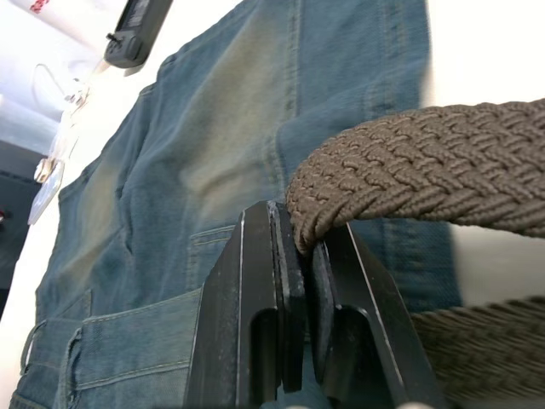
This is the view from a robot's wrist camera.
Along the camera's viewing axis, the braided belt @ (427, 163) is 6 cm out.
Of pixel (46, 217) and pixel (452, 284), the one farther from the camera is pixel (46, 217).
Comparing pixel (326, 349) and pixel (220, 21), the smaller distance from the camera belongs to pixel (326, 349).
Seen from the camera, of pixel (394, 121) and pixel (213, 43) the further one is pixel (213, 43).
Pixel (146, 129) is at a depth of 36 cm.
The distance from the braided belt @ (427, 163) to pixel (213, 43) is 29 cm.
